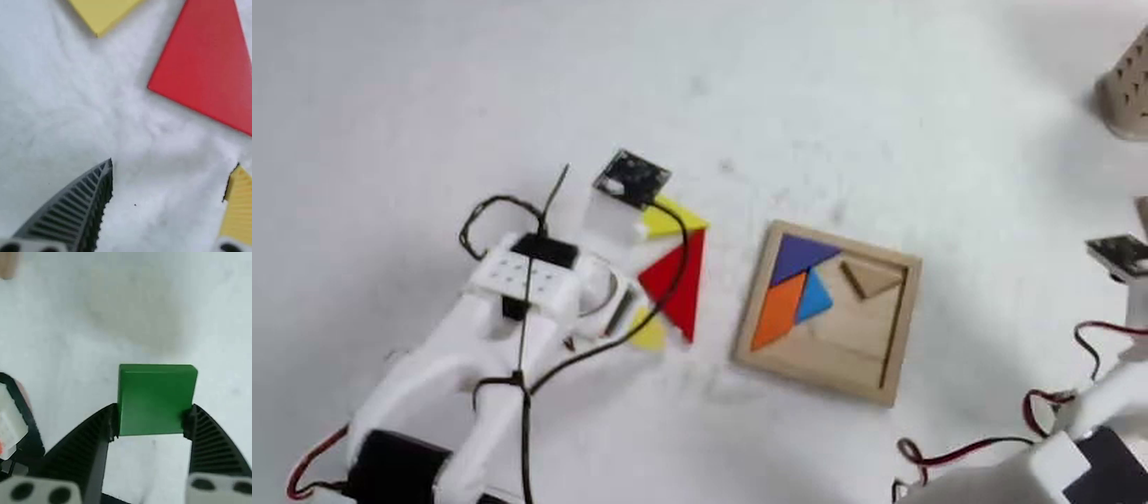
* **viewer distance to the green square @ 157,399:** 0.121 meters
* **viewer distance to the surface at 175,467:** 0.199 meters
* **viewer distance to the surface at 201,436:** 0.102 meters
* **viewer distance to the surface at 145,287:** 0.137 meters
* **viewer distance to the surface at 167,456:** 0.196 meters
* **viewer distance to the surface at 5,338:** 0.183 meters
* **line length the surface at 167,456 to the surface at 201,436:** 0.103 meters
